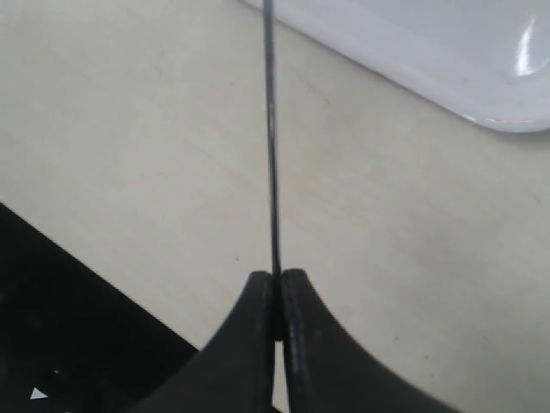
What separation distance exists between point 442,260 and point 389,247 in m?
0.022

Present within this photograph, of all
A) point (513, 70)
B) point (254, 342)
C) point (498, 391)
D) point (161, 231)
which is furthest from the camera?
point (161, 231)

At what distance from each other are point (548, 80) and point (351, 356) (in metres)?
0.137

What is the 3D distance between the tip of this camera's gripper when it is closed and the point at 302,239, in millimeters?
82

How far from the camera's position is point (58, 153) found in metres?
0.235

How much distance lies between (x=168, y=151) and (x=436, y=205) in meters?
0.129

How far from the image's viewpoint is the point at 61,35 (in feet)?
0.726

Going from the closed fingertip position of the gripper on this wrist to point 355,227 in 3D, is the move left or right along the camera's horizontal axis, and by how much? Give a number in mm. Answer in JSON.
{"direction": "right", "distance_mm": 35}

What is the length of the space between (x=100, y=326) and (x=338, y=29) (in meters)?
0.239

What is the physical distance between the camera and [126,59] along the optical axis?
0.212 meters

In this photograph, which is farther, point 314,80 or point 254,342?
point 314,80

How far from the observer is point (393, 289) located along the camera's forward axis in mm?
192

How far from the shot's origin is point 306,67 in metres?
0.186

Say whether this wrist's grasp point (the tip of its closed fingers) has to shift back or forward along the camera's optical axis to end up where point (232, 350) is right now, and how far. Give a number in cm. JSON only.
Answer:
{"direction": "back", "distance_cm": 4.3}

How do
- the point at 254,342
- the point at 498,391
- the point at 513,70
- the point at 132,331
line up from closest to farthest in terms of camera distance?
the point at 254,342 < the point at 513,70 < the point at 498,391 < the point at 132,331

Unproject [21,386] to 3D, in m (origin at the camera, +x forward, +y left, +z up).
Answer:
(0.305, 0.181, -0.141)

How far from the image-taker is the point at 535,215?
0.553 feet

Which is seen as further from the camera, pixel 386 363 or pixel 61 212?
pixel 61 212

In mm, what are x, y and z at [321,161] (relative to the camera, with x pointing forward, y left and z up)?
(191, -22, 13)

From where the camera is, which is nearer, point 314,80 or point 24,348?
point 314,80

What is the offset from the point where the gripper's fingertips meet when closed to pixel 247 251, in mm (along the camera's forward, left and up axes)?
(91, 15, 3)

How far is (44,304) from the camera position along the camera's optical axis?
0.285 m

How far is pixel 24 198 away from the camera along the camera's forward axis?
0.248 metres

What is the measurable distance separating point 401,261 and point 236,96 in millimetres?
106

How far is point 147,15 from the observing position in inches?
8.05

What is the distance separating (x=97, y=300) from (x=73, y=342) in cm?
5.9

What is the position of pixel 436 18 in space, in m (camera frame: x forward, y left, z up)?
(0.165, -0.063, 0.066)
